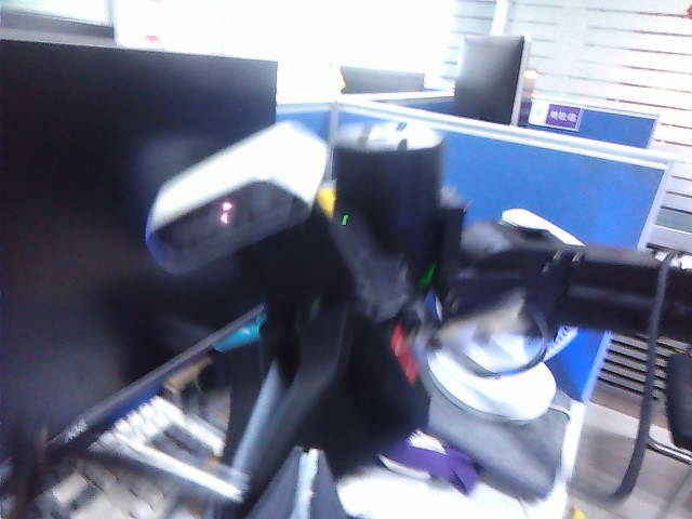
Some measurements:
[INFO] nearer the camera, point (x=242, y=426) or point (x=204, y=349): point (x=242, y=426)
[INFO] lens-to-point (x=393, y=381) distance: 19.2 cm
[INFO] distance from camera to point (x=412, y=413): 19.5 cm
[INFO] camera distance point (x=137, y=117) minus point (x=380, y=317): 24.0 cm
